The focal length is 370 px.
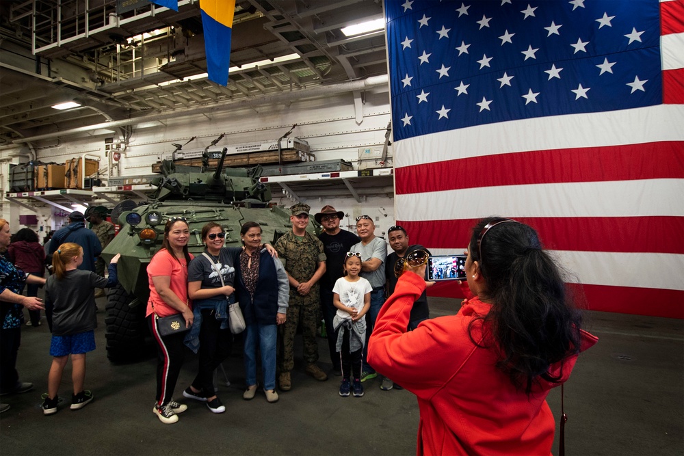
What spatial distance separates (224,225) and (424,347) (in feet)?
11.5

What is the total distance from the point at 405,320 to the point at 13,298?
3.20 m

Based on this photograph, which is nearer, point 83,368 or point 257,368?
point 83,368

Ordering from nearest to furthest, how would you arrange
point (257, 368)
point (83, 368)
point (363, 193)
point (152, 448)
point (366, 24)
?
point (152, 448), point (83, 368), point (257, 368), point (366, 24), point (363, 193)

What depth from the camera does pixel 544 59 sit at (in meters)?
3.80

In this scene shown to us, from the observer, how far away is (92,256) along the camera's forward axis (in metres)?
5.15

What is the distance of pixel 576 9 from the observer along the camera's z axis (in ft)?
11.8

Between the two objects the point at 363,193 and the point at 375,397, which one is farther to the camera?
the point at 363,193

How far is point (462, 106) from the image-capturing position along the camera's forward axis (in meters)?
4.20

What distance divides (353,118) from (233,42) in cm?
314

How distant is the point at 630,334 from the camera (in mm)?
4742

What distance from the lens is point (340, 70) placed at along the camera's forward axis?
29.8 ft

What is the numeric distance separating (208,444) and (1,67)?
10122mm

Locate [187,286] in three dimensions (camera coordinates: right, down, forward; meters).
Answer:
(-1.21, 0.46, 2.93)

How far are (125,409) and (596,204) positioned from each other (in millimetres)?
4593

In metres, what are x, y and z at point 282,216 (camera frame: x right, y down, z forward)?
(-0.86, -0.17, 5.39)

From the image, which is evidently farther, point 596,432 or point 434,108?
point 434,108

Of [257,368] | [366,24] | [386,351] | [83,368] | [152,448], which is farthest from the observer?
[366,24]

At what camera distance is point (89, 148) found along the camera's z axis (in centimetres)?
1365

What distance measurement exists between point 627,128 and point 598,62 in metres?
0.69

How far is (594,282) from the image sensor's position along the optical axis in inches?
144

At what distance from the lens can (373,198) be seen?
9070mm

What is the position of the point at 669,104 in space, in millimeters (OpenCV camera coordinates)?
(2934, -1108, 3340)
